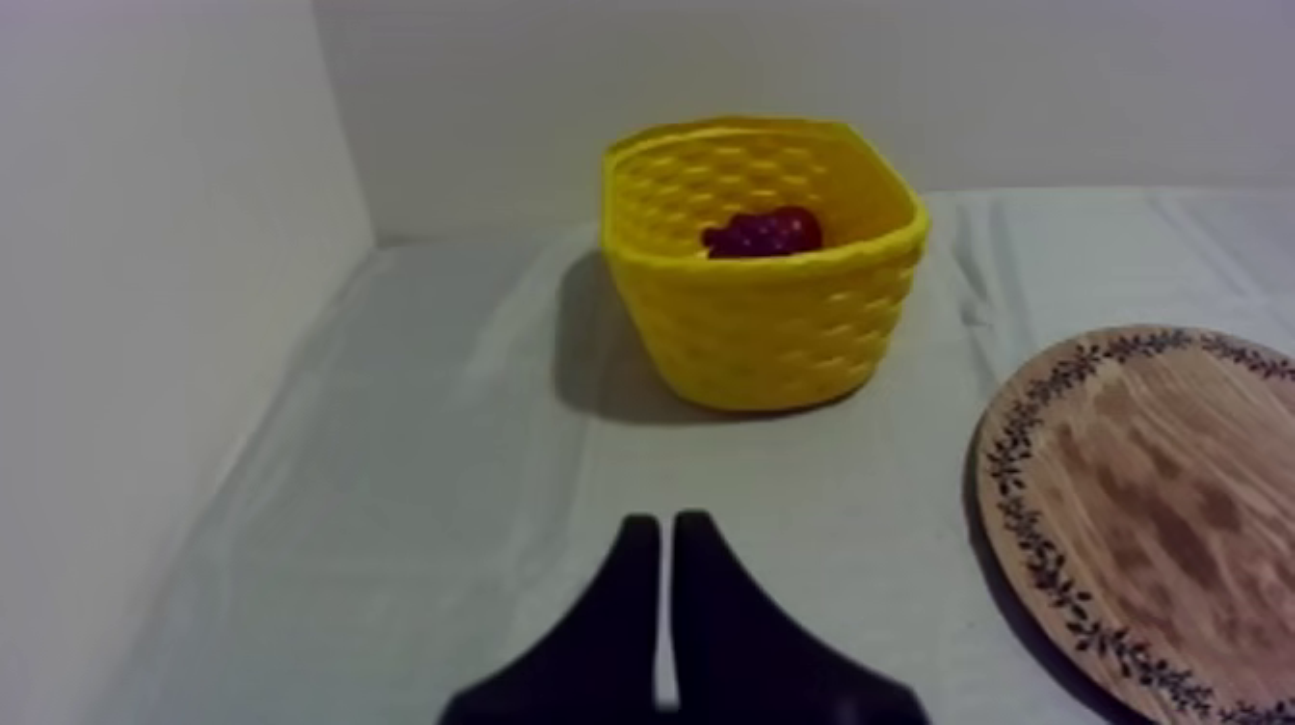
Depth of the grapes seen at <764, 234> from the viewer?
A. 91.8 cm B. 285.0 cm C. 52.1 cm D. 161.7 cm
C
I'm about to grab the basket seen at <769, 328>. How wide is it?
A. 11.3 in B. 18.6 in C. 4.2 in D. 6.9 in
D
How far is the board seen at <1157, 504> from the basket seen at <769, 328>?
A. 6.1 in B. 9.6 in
B
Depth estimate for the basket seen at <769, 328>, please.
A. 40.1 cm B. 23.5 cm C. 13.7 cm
A
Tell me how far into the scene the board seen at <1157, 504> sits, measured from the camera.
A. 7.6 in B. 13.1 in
B
